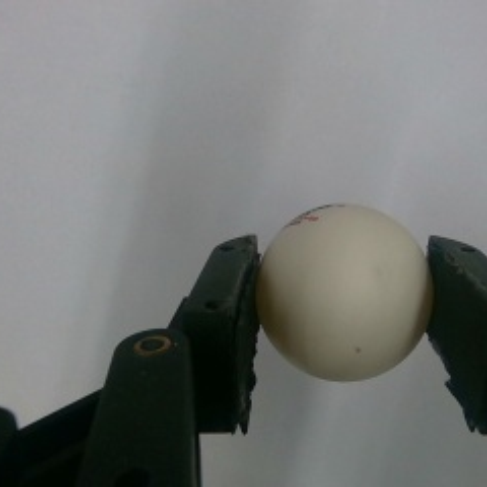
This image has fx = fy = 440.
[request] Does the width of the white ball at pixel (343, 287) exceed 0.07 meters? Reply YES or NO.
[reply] NO.
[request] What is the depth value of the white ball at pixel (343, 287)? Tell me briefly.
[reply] 0.079 meters, roughly.
